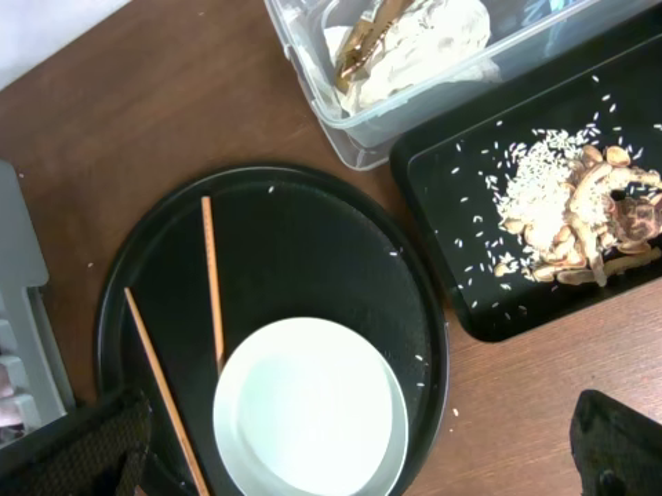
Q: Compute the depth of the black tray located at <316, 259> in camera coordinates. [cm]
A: 42.7 centimeters
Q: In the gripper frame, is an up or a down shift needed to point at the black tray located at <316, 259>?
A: down
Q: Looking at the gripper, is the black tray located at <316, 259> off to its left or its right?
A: left
